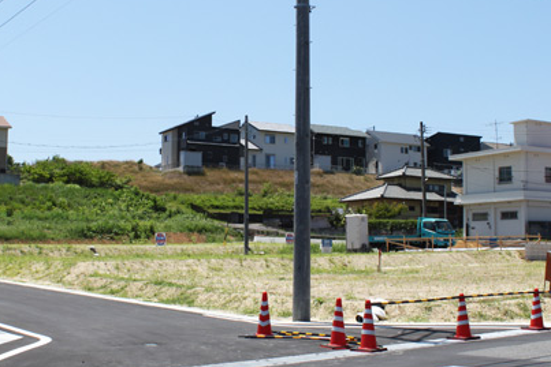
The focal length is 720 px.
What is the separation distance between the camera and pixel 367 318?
39.6 feet

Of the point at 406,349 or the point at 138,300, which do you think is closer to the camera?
the point at 406,349

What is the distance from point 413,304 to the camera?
1768cm

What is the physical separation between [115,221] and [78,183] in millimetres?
22344

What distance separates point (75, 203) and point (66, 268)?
38250 mm

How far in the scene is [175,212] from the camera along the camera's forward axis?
211 ft

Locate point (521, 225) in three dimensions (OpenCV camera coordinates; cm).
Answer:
(1799, 313, 5346)

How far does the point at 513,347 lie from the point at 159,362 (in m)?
6.00

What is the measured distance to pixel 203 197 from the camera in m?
69.8

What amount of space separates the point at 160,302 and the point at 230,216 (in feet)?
149

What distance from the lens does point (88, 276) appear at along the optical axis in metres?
25.9

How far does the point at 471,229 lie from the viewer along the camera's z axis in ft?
190

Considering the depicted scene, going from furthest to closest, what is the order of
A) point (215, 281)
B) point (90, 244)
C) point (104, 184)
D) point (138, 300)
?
point (104, 184), point (90, 244), point (215, 281), point (138, 300)

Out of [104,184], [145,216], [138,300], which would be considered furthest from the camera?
[104,184]

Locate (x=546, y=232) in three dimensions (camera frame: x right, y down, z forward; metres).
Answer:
(19.72, 3.61, 53.33)

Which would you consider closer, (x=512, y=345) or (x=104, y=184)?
(x=512, y=345)

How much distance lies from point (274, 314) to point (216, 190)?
61793 millimetres

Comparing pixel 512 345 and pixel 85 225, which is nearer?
pixel 512 345

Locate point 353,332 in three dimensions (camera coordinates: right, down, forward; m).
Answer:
(1.56, 3.00, 14.48)

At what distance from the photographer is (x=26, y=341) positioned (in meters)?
12.8

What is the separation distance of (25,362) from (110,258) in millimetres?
23297

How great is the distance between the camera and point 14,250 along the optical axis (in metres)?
41.8

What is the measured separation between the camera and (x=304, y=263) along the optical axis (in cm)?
1585
